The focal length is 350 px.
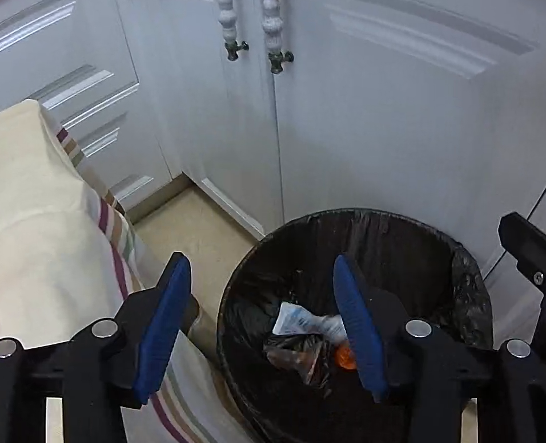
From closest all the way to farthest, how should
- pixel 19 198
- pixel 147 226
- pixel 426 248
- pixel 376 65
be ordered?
pixel 19 198 → pixel 376 65 → pixel 426 248 → pixel 147 226

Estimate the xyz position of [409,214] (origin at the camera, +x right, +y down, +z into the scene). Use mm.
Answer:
(159, -5, 389)

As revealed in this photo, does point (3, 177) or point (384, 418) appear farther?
point (384, 418)

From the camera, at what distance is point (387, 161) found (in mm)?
364

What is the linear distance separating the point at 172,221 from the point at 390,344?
0.942m

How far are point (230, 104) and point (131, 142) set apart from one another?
14.51 inches

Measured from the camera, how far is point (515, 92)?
0.210m

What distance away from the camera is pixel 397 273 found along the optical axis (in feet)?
1.309

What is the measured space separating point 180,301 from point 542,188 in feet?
0.964

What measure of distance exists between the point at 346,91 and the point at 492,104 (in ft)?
0.517

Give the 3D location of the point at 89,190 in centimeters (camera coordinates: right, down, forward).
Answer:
(-13.2, -2.0, 23.0)

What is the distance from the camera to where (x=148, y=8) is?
20.87 inches

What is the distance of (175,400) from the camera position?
20.3 centimetres

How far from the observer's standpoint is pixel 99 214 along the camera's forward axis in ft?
0.763

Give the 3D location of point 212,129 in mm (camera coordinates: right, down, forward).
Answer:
(-114, -173, 643)

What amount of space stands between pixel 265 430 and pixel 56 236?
217mm

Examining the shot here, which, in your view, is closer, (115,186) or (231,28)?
(231,28)

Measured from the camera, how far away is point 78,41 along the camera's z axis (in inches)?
21.26

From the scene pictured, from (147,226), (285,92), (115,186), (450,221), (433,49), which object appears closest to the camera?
(433,49)

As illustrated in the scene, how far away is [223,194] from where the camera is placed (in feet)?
2.685

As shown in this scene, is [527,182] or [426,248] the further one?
[426,248]

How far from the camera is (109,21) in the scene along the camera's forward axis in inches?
21.99

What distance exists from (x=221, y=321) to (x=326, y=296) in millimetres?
152
